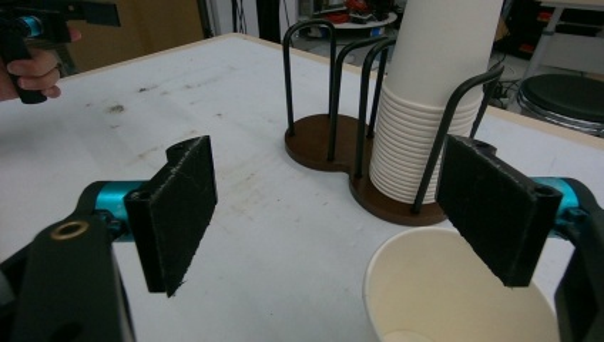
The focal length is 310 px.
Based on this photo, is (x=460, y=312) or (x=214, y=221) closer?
(x=460, y=312)

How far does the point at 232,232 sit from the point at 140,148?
0.19 metres

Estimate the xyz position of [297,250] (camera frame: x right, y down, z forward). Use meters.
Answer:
(-0.004, 0.064, 0.250)

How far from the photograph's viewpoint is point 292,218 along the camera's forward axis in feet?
0.91

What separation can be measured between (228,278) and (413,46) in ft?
0.70

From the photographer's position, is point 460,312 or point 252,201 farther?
point 252,201

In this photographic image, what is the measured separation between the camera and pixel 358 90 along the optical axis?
18.97 inches

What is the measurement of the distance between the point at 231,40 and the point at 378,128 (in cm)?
55.5

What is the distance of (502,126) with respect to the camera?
1.292ft

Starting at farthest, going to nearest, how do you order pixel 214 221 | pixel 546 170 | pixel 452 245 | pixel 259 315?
1. pixel 546 170
2. pixel 214 221
3. pixel 259 315
4. pixel 452 245

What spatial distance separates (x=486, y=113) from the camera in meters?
0.42

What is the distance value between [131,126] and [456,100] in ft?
1.27

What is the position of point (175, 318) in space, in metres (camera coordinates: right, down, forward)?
(-0.085, 0.100, 0.208)

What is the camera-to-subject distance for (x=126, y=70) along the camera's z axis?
564 mm

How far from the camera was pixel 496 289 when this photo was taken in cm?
14.9

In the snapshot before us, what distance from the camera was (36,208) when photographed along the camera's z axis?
292 millimetres

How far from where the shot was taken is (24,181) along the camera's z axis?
12.76 inches

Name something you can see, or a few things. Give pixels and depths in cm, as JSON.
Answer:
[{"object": "single paper cup", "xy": [456, 299], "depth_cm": 16.9}]
